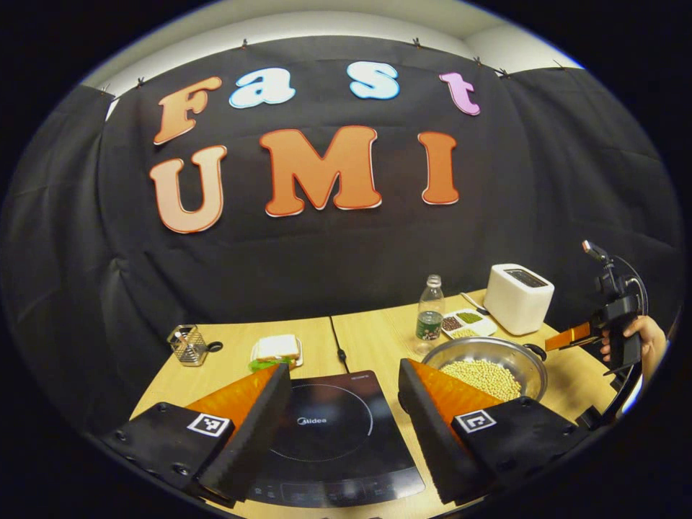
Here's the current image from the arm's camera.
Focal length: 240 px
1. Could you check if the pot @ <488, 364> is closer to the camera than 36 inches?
yep
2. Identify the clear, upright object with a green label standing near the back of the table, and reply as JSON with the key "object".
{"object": "bottle"}
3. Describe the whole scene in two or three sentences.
A gripper with black and orange fingers reaches over a light wooden table holding a black Midea cooktop, a metal pan of yellowish beans, a bottle, a white toaster, a grater and a sandwich. On the right, a person's hand holds another gripper device by the pan. Behind the table, a black curtain displays colorful letters spelling "Fast UMI".
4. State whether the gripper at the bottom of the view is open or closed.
The gripper is open.
